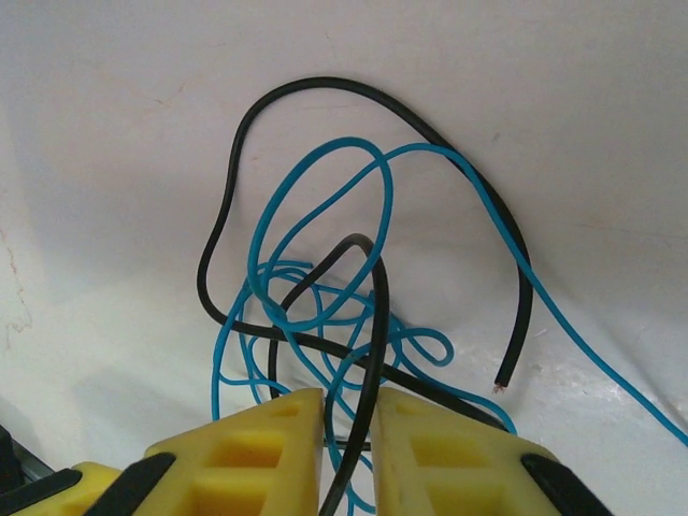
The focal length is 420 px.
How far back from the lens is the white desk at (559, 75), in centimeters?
9.7 centimeters
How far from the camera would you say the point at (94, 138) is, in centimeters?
19.6 centimeters
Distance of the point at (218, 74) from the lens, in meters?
0.148 meters
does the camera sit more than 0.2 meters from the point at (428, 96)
No
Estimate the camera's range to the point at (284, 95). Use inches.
5.3 inches
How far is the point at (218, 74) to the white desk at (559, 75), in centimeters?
10.9 centimeters
